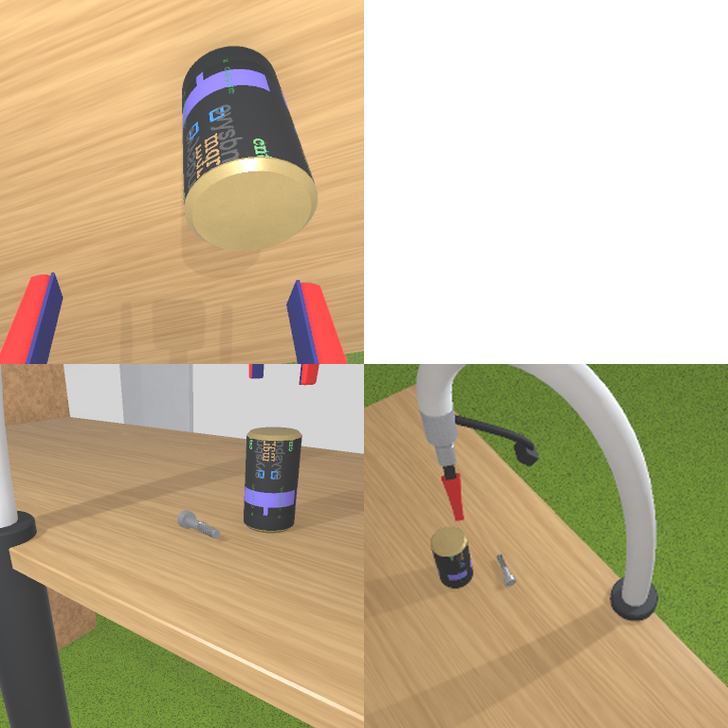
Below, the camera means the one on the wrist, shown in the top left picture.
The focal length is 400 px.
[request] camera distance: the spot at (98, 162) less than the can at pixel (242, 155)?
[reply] Nope.
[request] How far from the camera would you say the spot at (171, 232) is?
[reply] 15.6in.
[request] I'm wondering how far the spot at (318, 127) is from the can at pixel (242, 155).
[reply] 6.1in.
